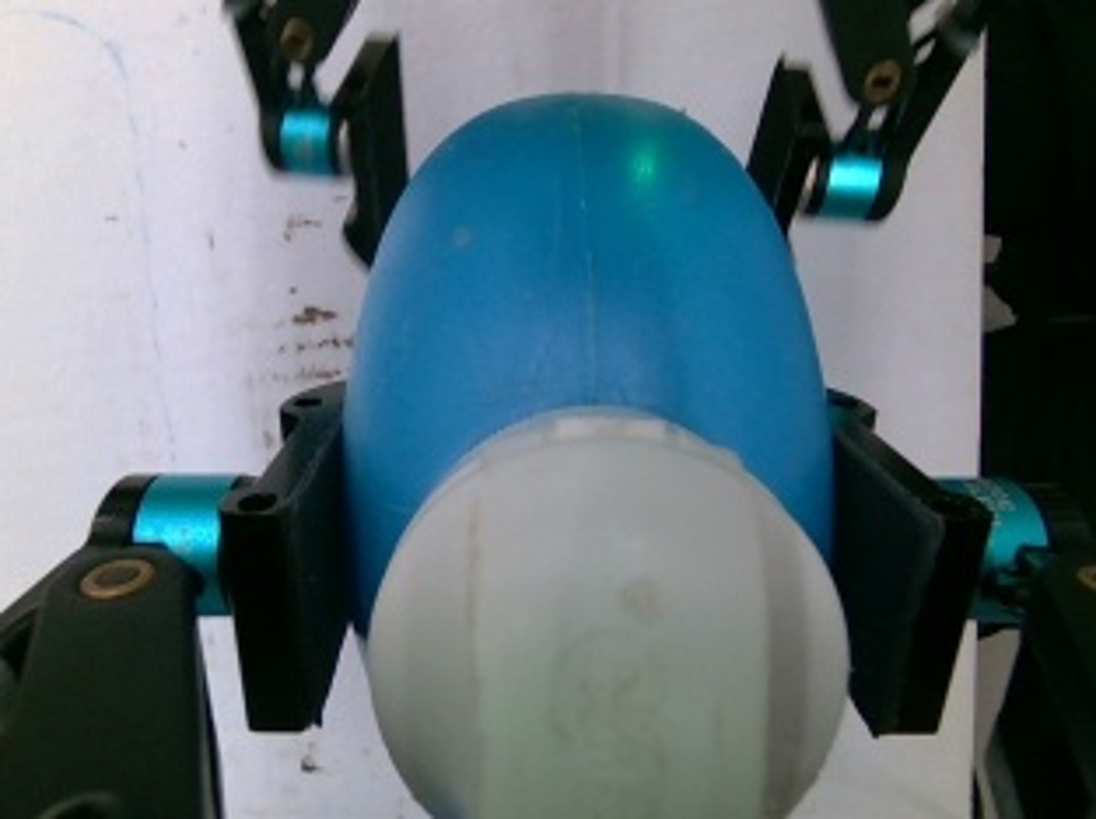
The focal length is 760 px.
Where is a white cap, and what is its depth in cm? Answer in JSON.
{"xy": [607, 642], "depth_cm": 5.8}
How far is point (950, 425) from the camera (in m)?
0.271
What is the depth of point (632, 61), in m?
0.264
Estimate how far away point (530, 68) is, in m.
0.267
